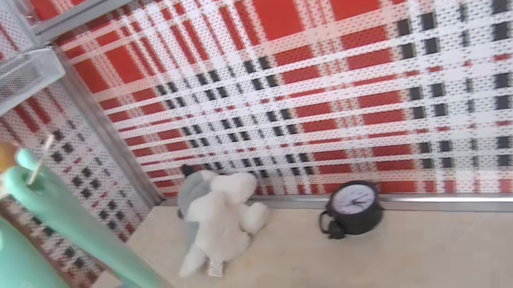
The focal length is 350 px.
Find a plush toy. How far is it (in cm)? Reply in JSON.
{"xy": [222, 221], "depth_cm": 63.1}
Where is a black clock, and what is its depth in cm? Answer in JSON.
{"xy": [355, 206], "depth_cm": 60.7}
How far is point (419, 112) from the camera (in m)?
0.556
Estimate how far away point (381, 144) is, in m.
0.622
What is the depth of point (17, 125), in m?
0.720
